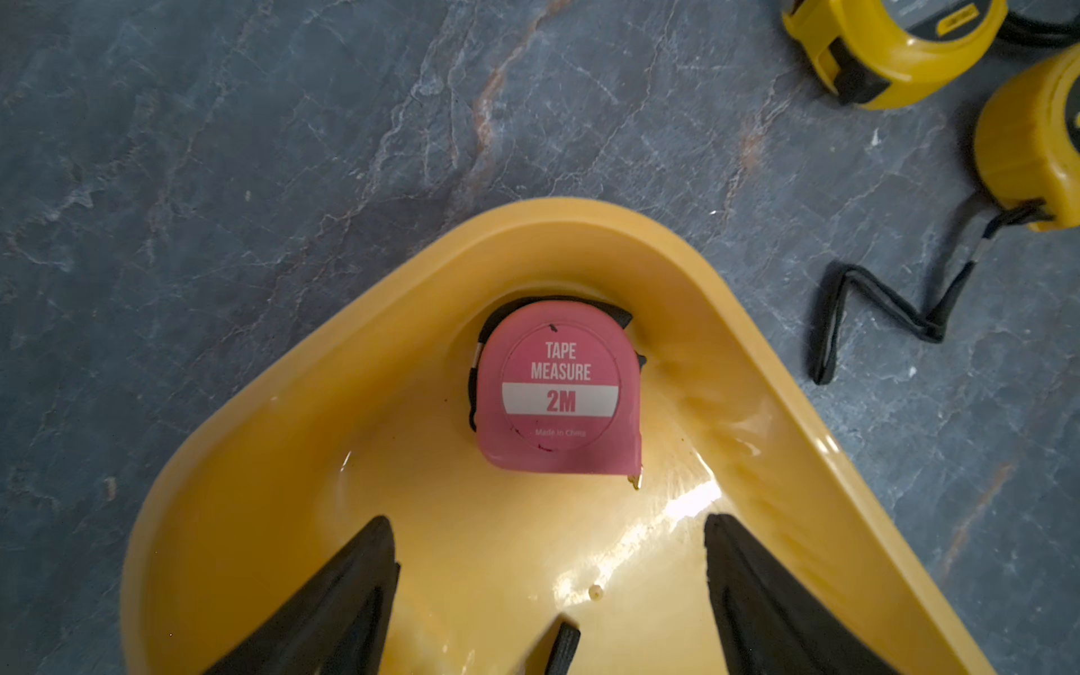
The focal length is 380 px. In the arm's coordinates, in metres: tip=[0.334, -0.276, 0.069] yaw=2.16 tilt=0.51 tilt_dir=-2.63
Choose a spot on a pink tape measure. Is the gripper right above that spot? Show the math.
Pink tape measure: at (557, 369)
Spot straight below the gripper: (539, 468)
Error right in the picture ~ 0.006 m
Error up in the picture ~ 0.038 m
Picture right, in the arm's axes = (cos(yaw), sin(yaw)) = (cos(2.16), sin(2.16)) = (-0.556, 0.831)
Picture up, in the arm's axes = (-sin(yaw), cos(yaw)) = (-0.831, -0.556)
Move = error right * picture right + error up * picture up = 0.006 * (-0.556, 0.831) + 0.038 * (-0.831, -0.556) = (-0.035, -0.016) m
Target = tip + move = (0.334, -0.276) + (-0.035, -0.016) = (0.299, -0.292) m
Distance to move = sqrt((-0.035)**2 + (-0.016)**2) = 0.038 m
Lined up (within 0.02 m)? 0.038 >= 0.02, so no
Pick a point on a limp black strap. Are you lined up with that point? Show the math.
Limp black strap: at (928, 327)
Spot straight below the gripper: (539, 468)
Error right in the picture ~ 0.163 m
Error up in the picture ~ 0.052 m
Picture right, in the arm's axes = (cos(yaw), sin(yaw)) = (cos(2.16), sin(2.16)) = (-0.556, 0.831)
Picture up, in the arm's axes = (-sin(yaw), cos(yaw)) = (-0.831, -0.556)
Move = error right * picture right + error up * picture up = 0.163 * (-0.556, 0.831) + 0.052 * (-0.831, -0.556) = (-0.134, 0.107) m
Target = tip + move = (0.334, -0.276) + (-0.134, 0.107) = (0.200, -0.169) m
Distance to move = sqrt((-0.134)**2 + 0.107**2) = 0.171 m
Lined up (within 0.02 m)? 0.171 >= 0.02, so no
